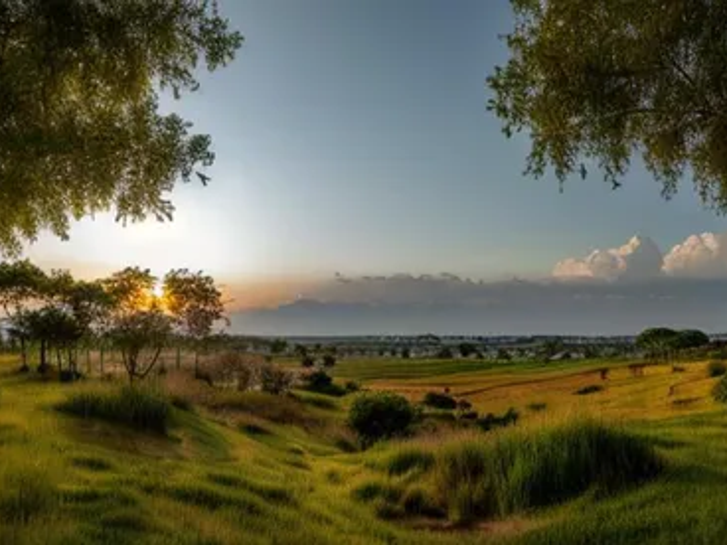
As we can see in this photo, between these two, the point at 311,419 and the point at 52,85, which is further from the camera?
the point at 311,419

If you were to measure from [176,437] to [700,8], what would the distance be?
1619 cm

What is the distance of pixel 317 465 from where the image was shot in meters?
20.1

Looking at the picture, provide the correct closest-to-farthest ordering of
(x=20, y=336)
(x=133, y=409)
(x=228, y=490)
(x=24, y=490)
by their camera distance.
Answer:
(x=24, y=490), (x=228, y=490), (x=133, y=409), (x=20, y=336)

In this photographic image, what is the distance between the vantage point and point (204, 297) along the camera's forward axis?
46.2 metres

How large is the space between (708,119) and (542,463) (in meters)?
8.17

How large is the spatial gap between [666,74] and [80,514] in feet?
42.8

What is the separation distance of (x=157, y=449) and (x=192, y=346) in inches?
1274

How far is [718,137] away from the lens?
14.6 m

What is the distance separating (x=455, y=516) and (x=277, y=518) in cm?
313

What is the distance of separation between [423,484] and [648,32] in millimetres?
9683

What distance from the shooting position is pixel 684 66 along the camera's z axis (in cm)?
1370

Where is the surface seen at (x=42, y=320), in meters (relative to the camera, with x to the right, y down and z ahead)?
(-19.16, 2.92, 42.67)

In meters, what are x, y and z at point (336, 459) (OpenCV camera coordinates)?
(-0.82, 6.06, 22.45)

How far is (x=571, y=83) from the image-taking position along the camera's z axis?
13519mm

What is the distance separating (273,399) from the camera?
1549 inches

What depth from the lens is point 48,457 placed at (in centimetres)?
1287

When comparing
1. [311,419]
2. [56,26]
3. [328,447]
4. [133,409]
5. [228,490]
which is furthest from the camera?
[311,419]

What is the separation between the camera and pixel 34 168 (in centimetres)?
1511

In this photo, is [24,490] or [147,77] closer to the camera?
[24,490]

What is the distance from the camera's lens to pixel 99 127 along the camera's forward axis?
17.0 meters

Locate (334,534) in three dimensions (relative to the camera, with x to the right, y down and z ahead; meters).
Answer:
(-0.39, 3.78, 10.00)

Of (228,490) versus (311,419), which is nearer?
(228,490)
